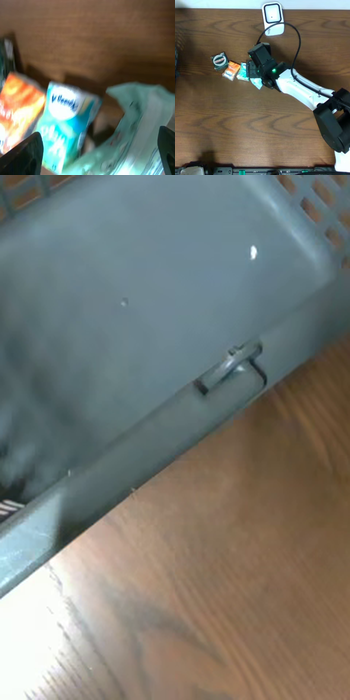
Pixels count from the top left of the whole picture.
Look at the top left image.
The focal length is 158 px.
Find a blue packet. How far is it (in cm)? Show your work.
Pixel: (65, 121)
Opposite edges: (39, 119), (85, 138)
Apparent size = √((85 - 39)² + (138 - 119)²) = 50 px
Real size ≈ 4.6 cm
Distance = focal length · real size / apparent size = 158 · 4.6 / 50 = 14.5 cm
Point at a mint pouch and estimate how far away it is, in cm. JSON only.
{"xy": [151, 121], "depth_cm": 12.2}
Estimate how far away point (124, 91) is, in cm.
15.1
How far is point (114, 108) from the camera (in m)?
0.16
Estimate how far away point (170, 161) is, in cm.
8.4
